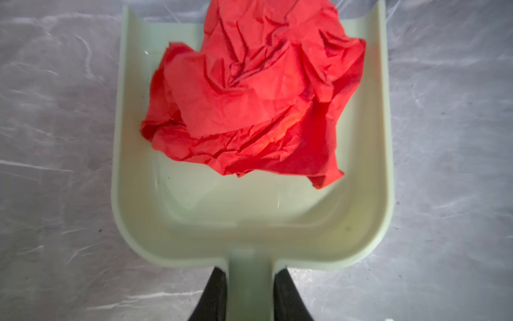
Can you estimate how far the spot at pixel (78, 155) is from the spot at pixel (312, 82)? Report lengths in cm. 20.4 cm
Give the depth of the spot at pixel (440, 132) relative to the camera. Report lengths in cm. 14.0 cm
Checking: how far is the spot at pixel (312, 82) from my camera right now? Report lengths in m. 0.089 m
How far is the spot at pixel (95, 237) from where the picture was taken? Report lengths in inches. 6.3 in
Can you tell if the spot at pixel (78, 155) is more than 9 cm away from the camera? yep
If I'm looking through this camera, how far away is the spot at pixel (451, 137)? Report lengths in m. 0.140 m
